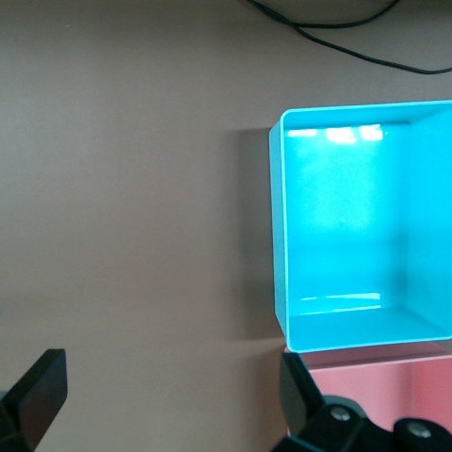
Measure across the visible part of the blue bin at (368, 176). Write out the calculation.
Actual size ≈ 31.9 cm
Edges: (367, 105), (375, 343)
Size in the image = sqrt((375 - 367)^2 + (343 - 105)^2) = 238 px
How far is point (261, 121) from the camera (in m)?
0.54
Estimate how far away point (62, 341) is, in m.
0.57
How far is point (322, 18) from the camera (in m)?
0.52
